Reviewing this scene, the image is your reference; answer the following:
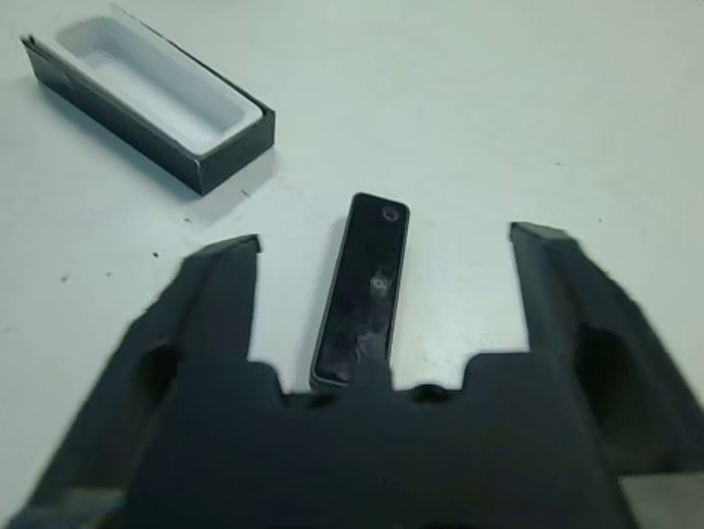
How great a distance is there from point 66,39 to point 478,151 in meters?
0.214

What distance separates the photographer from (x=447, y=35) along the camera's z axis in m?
0.314

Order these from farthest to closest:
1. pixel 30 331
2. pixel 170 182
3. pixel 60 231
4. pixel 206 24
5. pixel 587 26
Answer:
pixel 587 26, pixel 206 24, pixel 170 182, pixel 60 231, pixel 30 331

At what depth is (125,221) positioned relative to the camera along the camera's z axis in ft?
0.620

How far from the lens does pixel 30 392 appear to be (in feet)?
0.490

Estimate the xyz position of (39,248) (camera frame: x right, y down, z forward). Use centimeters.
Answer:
(-11.9, -0.6, 17.6)

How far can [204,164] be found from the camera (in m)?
0.189

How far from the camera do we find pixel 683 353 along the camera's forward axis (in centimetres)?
20.4

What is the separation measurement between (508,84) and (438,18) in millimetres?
78

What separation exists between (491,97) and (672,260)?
147 mm

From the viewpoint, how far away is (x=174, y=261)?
0.184 m

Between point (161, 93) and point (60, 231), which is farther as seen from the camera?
point (161, 93)

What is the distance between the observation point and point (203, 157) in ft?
0.612

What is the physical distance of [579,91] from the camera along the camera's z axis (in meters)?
0.308

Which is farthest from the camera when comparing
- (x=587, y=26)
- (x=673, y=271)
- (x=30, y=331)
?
(x=587, y=26)

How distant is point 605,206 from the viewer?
0.817 ft

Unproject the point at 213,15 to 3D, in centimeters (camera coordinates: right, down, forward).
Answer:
(-8.4, -15.2, 27.4)

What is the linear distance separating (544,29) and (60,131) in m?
0.347

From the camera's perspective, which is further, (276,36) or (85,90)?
(276,36)

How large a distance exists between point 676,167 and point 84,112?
350 mm

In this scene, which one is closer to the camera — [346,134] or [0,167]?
[0,167]

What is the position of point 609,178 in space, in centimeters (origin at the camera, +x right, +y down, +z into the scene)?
(16.0, -5.4, 26.4)

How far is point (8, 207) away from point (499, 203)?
0.222m
